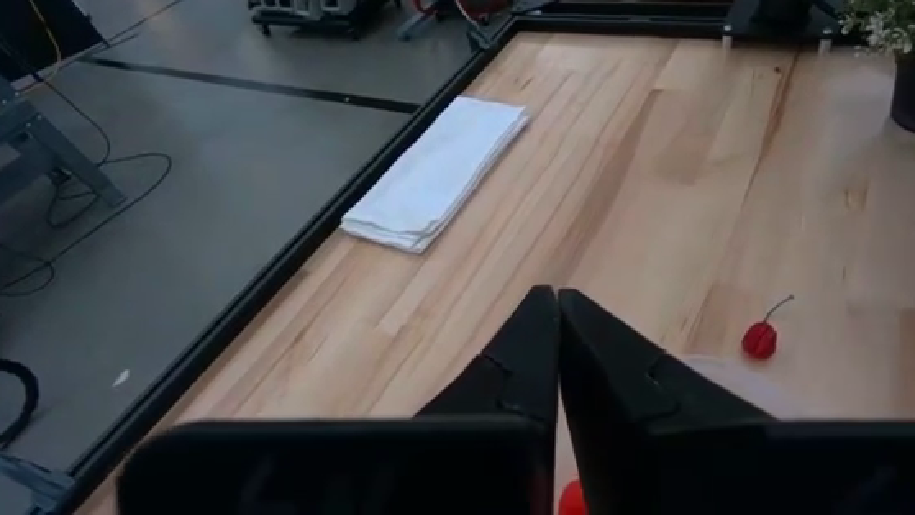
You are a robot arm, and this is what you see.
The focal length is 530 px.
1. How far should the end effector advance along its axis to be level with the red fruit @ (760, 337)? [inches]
9.0
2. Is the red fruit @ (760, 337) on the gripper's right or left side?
right
